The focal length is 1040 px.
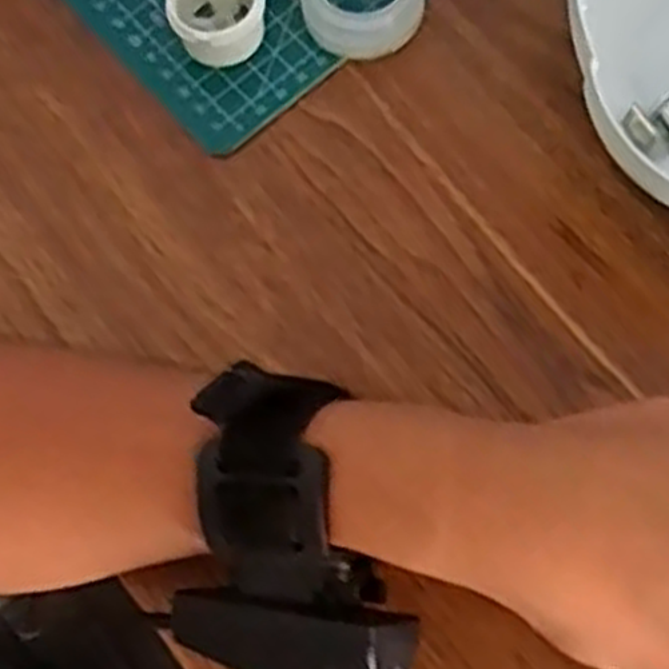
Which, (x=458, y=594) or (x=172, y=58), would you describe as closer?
(x=458, y=594)

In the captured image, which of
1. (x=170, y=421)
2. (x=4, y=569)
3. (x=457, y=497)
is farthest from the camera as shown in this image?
(x=4, y=569)

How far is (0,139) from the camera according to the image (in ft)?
1.277

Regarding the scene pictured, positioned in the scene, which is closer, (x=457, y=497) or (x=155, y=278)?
(x=457, y=497)

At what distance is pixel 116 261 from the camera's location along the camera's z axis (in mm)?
374

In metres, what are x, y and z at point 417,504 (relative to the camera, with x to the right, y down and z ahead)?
(0.021, 0.043, 0.259)

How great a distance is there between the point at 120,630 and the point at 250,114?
0.817 feet

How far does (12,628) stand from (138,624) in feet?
0.193

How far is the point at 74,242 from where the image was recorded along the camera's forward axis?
37.6cm

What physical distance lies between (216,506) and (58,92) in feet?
0.637

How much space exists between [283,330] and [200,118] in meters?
0.086

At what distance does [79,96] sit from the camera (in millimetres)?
387

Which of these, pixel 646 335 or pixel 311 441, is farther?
pixel 646 335

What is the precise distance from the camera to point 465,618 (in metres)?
0.333

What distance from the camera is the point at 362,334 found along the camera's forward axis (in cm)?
36.1

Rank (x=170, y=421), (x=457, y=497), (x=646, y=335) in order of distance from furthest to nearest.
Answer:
1. (x=646, y=335)
2. (x=170, y=421)
3. (x=457, y=497)

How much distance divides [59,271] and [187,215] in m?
0.051

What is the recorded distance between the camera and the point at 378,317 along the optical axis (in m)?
0.363

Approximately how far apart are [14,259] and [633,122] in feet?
0.715

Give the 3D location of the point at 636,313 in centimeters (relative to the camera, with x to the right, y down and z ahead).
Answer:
(10.4, -0.7, 36.1)

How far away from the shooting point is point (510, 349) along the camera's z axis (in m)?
0.360

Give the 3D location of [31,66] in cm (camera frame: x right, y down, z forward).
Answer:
(-11.4, -10.1, 39.5)

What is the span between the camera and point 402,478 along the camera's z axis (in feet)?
0.852
